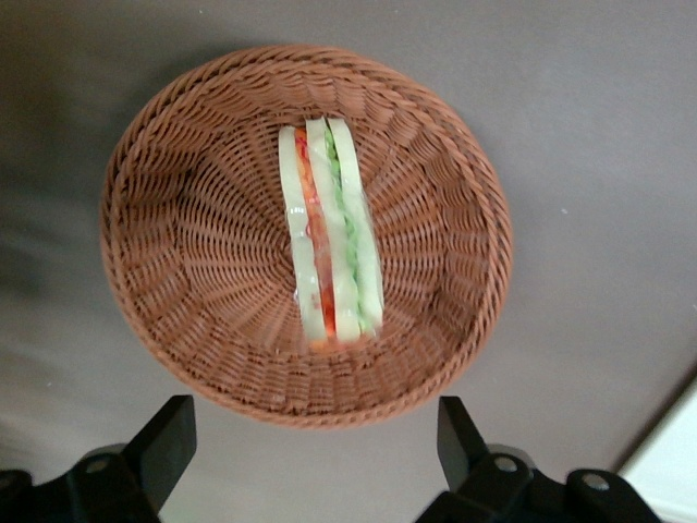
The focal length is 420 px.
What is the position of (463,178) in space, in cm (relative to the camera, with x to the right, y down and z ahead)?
(7.2, -5.7, 27.2)

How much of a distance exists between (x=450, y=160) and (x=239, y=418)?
33.4 cm

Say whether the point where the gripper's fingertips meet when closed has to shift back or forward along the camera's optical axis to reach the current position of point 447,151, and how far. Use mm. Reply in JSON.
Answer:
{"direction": "forward", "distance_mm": 102}

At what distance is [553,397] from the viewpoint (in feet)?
1.319

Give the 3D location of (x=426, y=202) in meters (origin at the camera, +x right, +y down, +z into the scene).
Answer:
(0.056, -0.049, 0.318)

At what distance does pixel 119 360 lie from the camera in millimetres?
414

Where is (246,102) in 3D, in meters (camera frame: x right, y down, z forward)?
(-0.070, -0.110, 0.283)

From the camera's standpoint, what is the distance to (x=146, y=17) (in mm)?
287

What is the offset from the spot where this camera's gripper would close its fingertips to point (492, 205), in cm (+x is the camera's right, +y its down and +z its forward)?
(10.3, -9.2, 10.9)

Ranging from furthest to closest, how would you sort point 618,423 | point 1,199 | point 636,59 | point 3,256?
point 618,423 > point 3,256 > point 1,199 > point 636,59

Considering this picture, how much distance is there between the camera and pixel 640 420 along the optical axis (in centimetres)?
40.7

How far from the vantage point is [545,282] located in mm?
353

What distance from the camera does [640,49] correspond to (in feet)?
0.914

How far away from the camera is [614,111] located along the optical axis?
295mm

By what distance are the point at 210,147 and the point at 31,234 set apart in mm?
189

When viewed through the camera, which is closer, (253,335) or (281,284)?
(281,284)

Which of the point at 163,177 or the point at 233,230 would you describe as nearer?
the point at 163,177

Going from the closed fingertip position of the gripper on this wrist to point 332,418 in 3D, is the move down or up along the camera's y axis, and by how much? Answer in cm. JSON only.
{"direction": "down", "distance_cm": 7.6}

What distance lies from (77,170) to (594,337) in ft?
1.499

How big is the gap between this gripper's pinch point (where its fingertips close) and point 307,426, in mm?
214

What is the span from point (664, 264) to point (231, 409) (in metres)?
0.377

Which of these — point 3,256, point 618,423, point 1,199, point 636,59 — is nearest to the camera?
point 636,59

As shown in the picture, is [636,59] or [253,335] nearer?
[636,59]

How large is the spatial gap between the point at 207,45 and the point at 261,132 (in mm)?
69

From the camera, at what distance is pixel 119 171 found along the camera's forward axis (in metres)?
0.282

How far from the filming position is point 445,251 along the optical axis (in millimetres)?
335

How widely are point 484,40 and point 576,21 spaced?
59 mm
